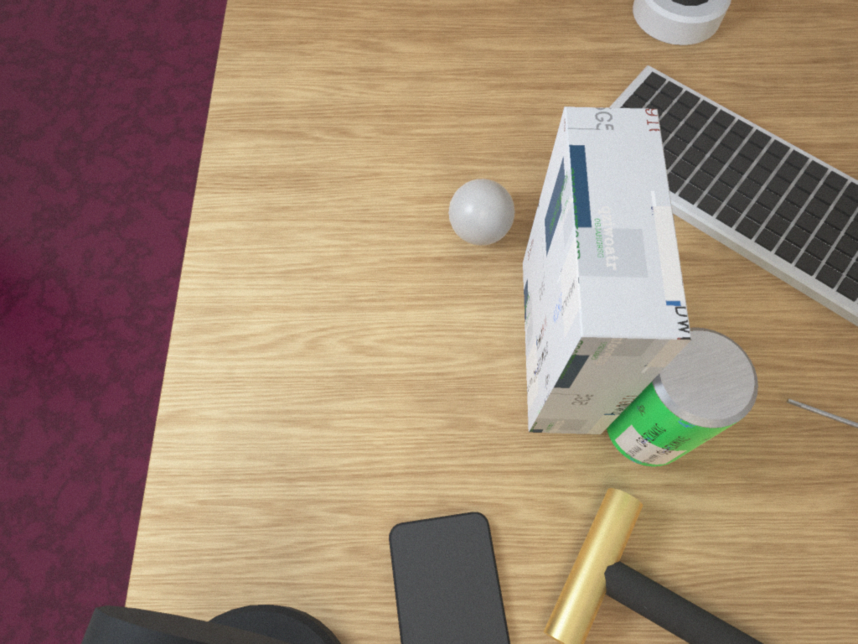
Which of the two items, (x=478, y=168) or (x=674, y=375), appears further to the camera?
(x=478, y=168)

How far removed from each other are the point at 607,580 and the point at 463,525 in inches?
4.12

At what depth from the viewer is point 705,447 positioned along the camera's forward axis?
503 millimetres

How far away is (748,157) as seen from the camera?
597mm

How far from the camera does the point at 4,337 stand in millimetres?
1469

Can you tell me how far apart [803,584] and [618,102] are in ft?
1.45

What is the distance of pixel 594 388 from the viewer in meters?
0.41

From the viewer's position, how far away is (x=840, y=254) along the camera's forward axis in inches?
21.82

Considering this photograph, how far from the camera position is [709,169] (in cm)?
59.1

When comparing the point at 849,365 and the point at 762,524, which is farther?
the point at 849,365

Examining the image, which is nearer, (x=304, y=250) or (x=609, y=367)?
(x=609, y=367)

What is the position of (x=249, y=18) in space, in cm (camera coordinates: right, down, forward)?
(-19.3, -32.6, 69.4)

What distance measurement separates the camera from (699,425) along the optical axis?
38.9 cm

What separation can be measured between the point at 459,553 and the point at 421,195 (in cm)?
31.5

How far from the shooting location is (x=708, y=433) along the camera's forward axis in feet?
1.32

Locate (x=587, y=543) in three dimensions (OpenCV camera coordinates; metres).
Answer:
(0.112, 0.156, 0.455)

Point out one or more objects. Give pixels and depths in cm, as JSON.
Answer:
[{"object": "ball", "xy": [482, 212], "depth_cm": 53.0}, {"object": "box", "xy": [601, 272], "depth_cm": 34.6}]

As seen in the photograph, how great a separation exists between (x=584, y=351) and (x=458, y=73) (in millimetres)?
416
